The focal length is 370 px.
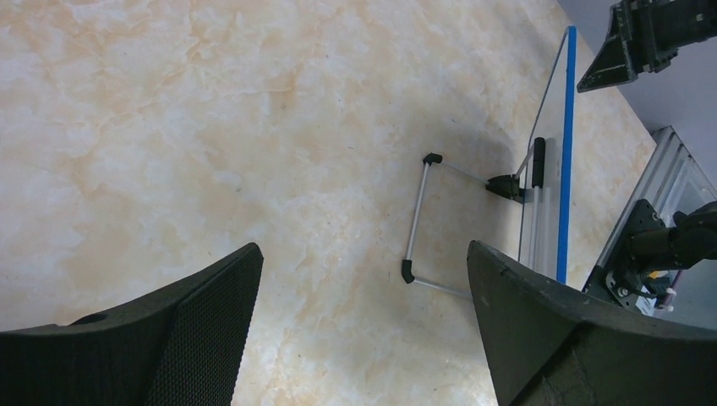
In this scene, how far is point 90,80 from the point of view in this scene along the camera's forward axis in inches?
12.25

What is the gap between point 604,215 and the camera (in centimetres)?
57.0

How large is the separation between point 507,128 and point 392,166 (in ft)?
0.677

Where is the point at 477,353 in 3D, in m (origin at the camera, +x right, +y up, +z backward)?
(0.130, -0.173, -0.419)

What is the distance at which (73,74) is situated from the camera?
30.7 cm

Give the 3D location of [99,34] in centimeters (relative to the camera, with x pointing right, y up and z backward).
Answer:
(-23.6, 15.0, -32.2)

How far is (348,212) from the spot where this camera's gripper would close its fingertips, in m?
0.240

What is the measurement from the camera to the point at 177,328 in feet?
0.267

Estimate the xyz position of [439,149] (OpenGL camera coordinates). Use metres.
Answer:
(0.094, 0.067, -0.458)

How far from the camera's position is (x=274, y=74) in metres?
0.385

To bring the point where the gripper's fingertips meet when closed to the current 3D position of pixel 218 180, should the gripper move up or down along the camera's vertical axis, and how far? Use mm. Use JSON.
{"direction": "up", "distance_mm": 40}

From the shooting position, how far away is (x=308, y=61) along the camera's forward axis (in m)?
0.406

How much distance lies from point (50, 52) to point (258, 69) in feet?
0.561

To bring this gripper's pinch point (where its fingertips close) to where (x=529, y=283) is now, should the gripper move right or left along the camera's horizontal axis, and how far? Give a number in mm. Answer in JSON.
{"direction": "right", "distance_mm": 44}

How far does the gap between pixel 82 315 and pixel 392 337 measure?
27.1 centimetres

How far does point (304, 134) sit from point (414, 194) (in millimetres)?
143

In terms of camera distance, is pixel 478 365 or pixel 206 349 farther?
pixel 478 365

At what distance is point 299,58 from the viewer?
1.319 ft

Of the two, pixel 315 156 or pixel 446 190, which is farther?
pixel 446 190

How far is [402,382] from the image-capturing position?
0.373 metres

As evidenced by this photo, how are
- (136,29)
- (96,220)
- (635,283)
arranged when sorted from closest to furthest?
(96,220), (136,29), (635,283)

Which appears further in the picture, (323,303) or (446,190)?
(446,190)

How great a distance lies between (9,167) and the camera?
276 millimetres

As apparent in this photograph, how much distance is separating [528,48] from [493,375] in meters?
0.594

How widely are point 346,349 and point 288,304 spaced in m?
0.073

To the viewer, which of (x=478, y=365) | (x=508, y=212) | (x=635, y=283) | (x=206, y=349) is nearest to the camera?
(x=206, y=349)

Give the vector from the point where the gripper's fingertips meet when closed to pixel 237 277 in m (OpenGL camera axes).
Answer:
(-0.041, -0.005, 0.031)
